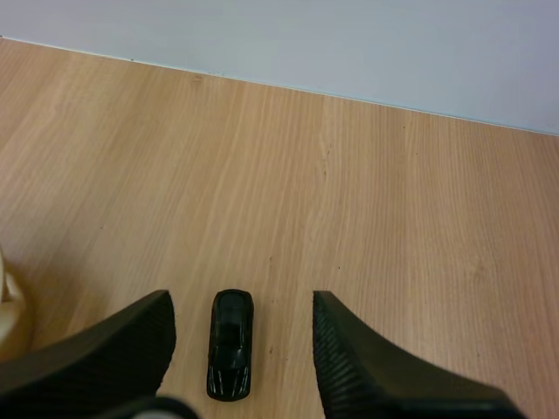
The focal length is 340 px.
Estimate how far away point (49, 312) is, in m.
0.23
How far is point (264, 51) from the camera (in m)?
0.31
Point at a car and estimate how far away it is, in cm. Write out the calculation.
Location: (230, 342)
Edge pixels: (227, 401), (234, 289)
Apparent size = √((234 - 227)² + (401 - 289)²) = 112 px
Actual size ≈ 6.8 cm
Distance = focal length × actual size / apparent size = 340 × 6.8 / 112 = 20.6 cm
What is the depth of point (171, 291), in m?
0.24
